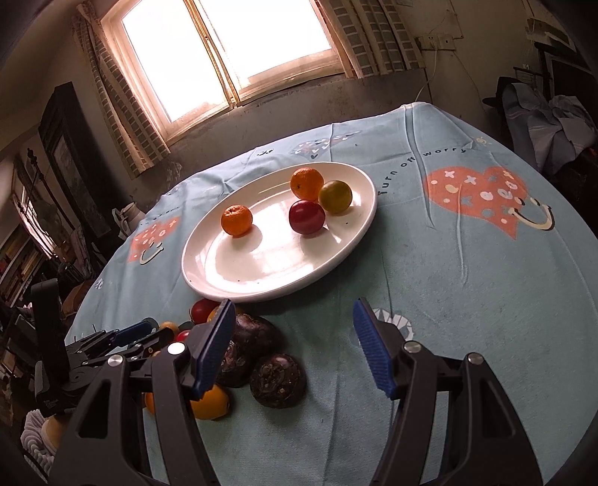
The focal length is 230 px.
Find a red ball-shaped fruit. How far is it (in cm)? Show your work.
Position in the image: (306, 215)
Edge pixels: (289, 217), (324, 217)
Size in the image = 324 − 289 = 35 px
Real size ≈ 3.8 cm
Distance = focal length × real size ÷ size in the image = 230 × 3.8 ÷ 35 = 25.0 cm
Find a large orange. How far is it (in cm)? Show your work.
Position in the image: (237, 218)
Edge pixels: (236, 205), (236, 236)
Size in the image = 236 − 205 = 31 px
Real size ≈ 4.3 cm
Distance = focal length × real size ÷ size in the image = 230 × 4.3 ÷ 31 = 31.9 cm
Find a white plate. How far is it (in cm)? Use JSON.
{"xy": [271, 262], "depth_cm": 25.0}
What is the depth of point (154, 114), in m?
1.02
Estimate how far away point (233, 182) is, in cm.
45.9
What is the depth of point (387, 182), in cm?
27.1
